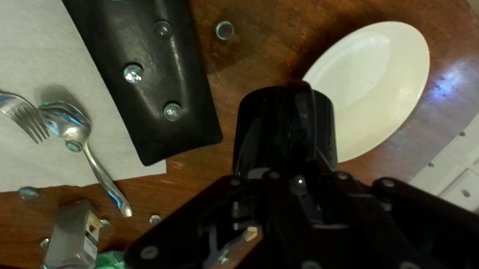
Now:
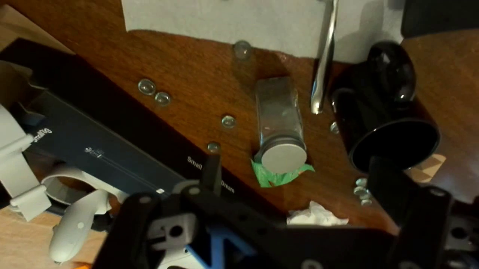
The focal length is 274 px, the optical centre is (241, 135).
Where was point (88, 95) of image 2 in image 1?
out of view
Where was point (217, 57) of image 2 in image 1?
[8, 202]
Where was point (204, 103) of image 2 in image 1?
[16, 236]
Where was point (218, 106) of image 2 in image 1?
[32, 234]
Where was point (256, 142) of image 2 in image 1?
hidden
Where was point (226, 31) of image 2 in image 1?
[5, 185]
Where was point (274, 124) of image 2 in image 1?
[62, 254]
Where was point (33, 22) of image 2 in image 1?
out of view
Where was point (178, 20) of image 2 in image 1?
out of view
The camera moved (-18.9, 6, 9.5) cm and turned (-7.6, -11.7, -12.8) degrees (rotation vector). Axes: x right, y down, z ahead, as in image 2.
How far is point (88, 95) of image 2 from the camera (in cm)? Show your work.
Match in image 1: out of view, so can't triangulate
Estimated depth ≈ 27.6 cm
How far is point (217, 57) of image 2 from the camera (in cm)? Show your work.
Match in image 1: (8, 202)
Lens distortion: small
Corrected for the turn = (8, 202) rotated by (7.6, 11.7, 12.8) degrees = (89, 119)
Shift in x = 89 − 217 = -128 px
Pixels from centre = 89 − 241 = -152 px
Depth = (focal length × move right − pixels from centre × move ahead) ÷ shift = (274 × (-18.9) − (-152) × 9.5) ÷ (-128) = (-5178.6 − (-1444)) ÷ (-128) = -3734.6 ÷ (-128) = 29.2 cm
